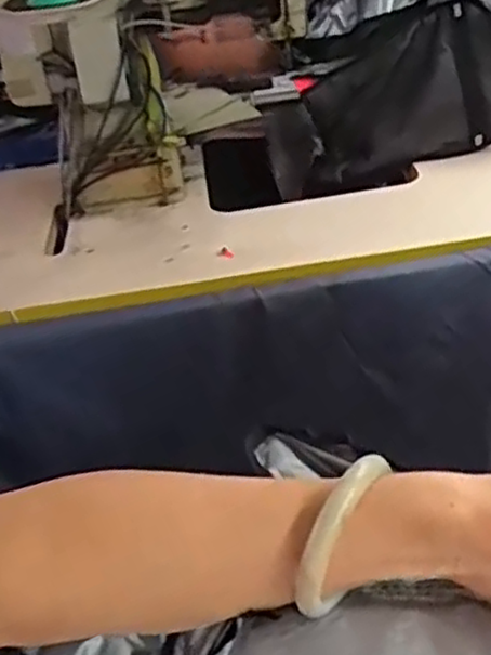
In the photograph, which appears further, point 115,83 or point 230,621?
point 115,83

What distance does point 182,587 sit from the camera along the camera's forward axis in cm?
33.1

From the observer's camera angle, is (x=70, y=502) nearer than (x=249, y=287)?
Yes

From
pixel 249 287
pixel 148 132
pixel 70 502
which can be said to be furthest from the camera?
pixel 148 132

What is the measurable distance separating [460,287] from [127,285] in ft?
1.624

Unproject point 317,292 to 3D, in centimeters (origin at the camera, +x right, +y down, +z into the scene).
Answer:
(10.6, -5.1, 114.4)

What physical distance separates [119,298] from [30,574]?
2.743 feet

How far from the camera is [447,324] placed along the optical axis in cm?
121.9

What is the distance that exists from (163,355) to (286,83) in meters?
0.514

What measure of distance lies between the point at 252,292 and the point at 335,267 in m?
0.130

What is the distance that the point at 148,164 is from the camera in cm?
133.6

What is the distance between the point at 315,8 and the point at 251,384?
0.640 meters

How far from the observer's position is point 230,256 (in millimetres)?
1219

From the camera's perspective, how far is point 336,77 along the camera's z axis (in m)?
1.306

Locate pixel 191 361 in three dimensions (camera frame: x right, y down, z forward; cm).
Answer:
(-8.0, 4.9, 119.7)

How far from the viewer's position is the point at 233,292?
115.1 cm

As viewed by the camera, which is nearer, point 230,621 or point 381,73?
point 230,621

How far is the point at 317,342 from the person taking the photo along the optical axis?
1202mm

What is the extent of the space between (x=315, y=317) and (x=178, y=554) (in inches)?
33.61

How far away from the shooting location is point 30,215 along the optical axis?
1342 mm

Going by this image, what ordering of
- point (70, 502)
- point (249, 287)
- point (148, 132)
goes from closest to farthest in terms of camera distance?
point (70, 502), point (249, 287), point (148, 132)

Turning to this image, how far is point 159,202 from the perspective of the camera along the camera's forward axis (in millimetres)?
1360

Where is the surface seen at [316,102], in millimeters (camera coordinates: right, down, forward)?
(125, -399, 1352)
